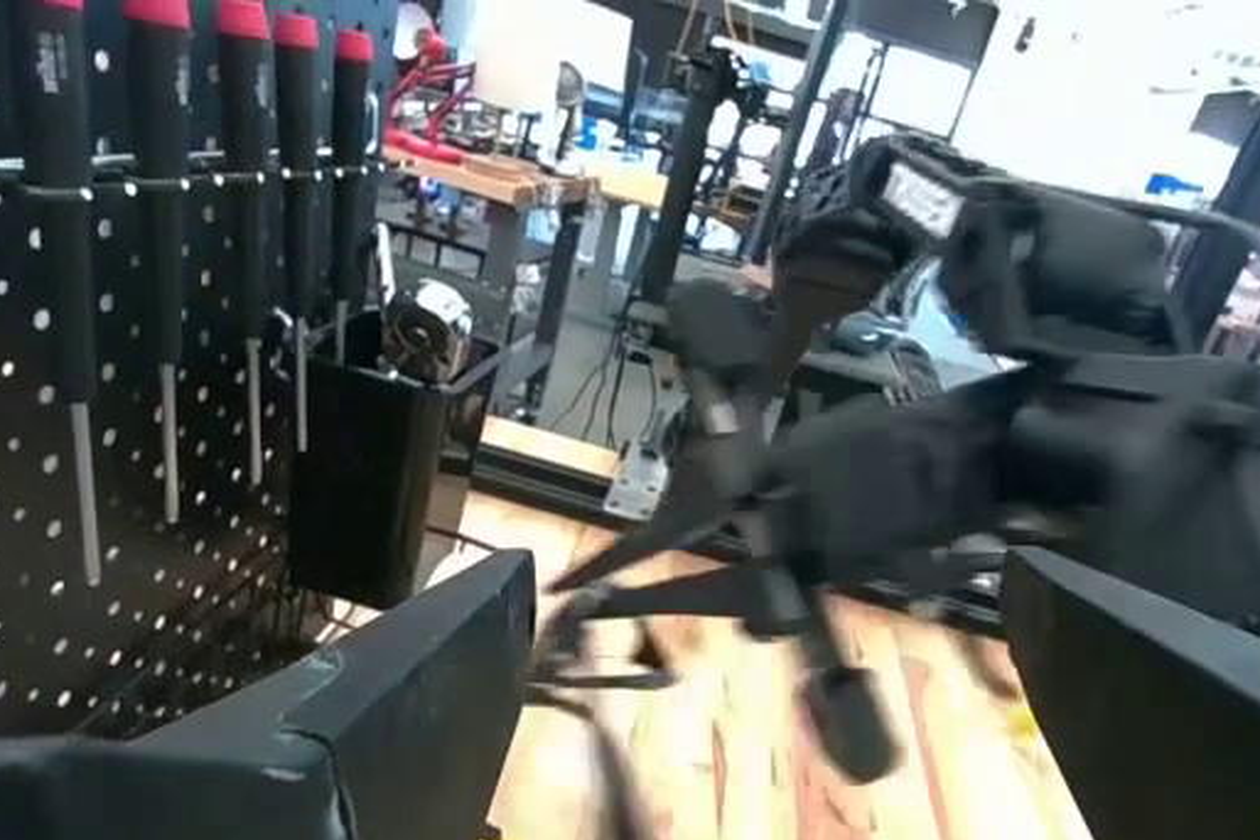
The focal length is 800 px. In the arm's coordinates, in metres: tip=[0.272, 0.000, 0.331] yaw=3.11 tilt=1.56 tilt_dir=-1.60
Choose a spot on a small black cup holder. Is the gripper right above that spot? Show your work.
Small black cup holder: at (377, 480)
Spot straight below the gripper: below the picture
Gap right in the picture ≈ -0.137 m
Gap up in the picture ≈ 0.252 m
Picture right, in the arm's axes = (cos(yaw), sin(yaw)) = (cos(3.11), sin(3.11)) = (-1.000, 0.032)
Picture up, in the arm's axes = (-sin(yaw), cos(yaw)) = (-0.032, -1.000)
Move = gap right * picture right + gap up * picture up = -0.137 * (-1.000, 0.032) + 0.252 * (-0.032, -1.000) = (0.129, -0.256) m
Goal = tip + move = (0.272, 0.000) + (0.129, -0.256) = (0.401, -0.256) m
Distance to move = sqrt(0.129^2 + (-0.256)^2) = 0.287 m
Lined up (within 0.02 m)? 0.287 >= 0.02, so no
